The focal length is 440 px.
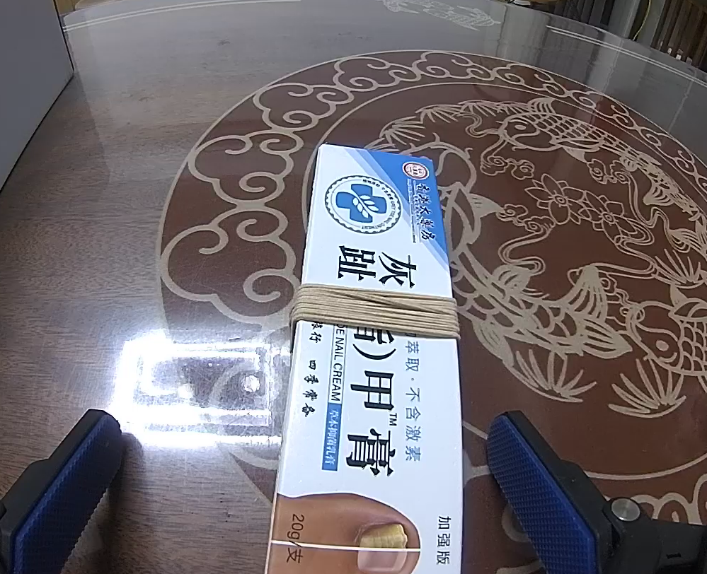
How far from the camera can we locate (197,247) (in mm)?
145

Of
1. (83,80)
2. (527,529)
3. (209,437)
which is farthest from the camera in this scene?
(83,80)

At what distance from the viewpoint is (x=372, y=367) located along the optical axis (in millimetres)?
97

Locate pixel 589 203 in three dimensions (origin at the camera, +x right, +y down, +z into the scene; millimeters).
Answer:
(113, -39, 185)

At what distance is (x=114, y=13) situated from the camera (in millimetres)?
312

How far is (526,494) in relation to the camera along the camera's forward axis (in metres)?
0.088

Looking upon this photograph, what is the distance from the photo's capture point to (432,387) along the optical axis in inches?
3.80

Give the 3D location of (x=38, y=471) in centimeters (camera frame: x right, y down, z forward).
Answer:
(-6.4, 3.9, 6.7)

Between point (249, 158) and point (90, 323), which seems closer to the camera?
point (90, 323)

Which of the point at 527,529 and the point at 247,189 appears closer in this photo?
the point at 527,529

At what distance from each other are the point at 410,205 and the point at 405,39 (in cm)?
21.5

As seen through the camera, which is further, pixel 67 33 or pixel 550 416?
pixel 67 33

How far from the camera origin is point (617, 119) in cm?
25.3

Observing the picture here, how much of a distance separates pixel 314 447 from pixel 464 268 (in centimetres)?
9.1

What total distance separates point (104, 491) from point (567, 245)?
0.182 m

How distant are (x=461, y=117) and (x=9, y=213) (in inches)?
8.93

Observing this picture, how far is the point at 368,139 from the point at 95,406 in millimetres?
155

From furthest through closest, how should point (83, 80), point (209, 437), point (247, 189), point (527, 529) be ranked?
point (83, 80), point (247, 189), point (209, 437), point (527, 529)

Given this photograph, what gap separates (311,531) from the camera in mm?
74

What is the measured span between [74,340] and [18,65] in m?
0.167

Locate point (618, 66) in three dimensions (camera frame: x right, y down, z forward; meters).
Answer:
(0.268, -0.214, 0.334)

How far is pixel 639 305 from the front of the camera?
0.152 meters

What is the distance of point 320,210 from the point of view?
0.400 ft
